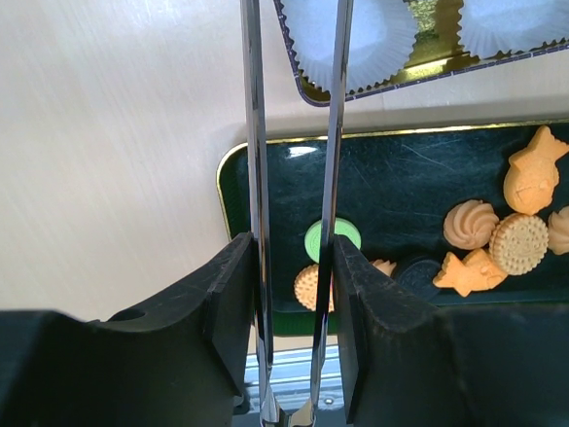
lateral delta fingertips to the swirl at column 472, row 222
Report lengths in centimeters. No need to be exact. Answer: 13 cm to the right.
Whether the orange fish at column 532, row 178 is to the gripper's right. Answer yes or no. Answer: Yes.
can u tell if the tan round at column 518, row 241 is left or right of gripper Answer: Right.
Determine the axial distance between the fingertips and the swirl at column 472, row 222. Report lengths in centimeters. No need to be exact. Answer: Approximately 8 cm.
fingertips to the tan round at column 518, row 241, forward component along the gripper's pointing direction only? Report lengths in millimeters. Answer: Approximately 70 mm.
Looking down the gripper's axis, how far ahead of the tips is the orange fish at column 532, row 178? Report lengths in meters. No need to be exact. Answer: Approximately 0.09 m.
